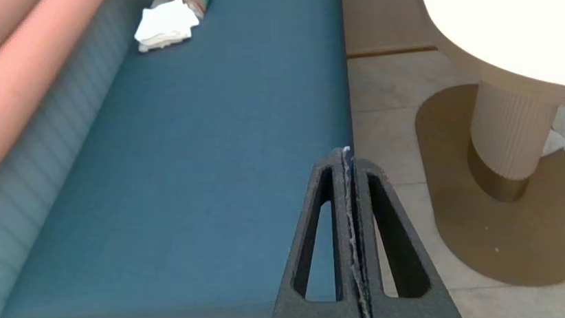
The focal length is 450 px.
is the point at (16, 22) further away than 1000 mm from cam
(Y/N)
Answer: N
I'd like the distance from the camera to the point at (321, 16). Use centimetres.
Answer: 101.0
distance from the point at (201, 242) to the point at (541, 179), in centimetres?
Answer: 86.0
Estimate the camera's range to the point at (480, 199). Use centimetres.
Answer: 105.6
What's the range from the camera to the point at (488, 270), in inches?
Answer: 36.7
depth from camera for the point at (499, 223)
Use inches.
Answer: 39.5
